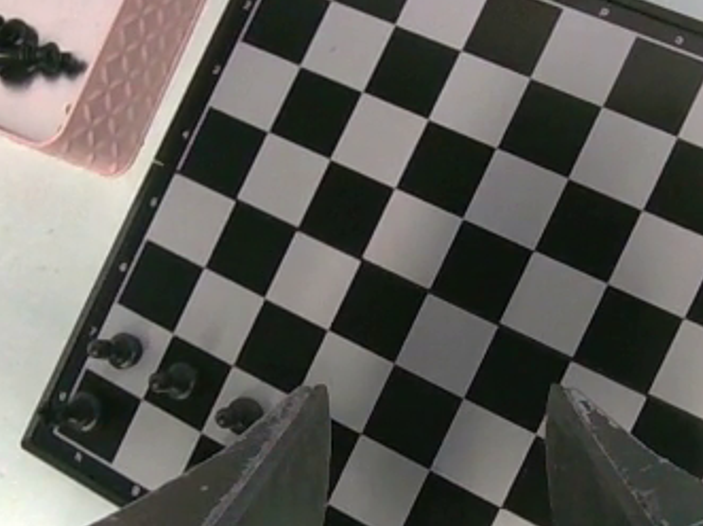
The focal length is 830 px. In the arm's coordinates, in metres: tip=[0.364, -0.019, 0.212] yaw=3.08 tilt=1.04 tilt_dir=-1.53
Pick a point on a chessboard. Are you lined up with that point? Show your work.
Chessboard: at (459, 179)
Spot straight below the gripper: (524, 416)
Offset right in the image ≈ -0.024 m
Offset up in the image ≈ 0.096 m
Image right, in the arm's axes = (cos(yaw), sin(yaw)) = (cos(3.08), sin(3.08)) = (-0.998, 0.062)
Image up, in the arm's axes = (-sin(yaw), cos(yaw)) = (-0.062, -0.998)
Move = offset right × image right + offset up × image up = -0.024 × (-0.998, 0.062) + 0.096 × (-0.062, -0.998) = (0.018, -0.097) m
Target = tip + move = (0.364, -0.019) + (0.018, -0.097) = (0.382, -0.116) m
Distance to move = √(0.018² + (-0.097)²) = 0.099 m
Lined up (within 0.02 m)? 0.099 ≥ 0.02, so no
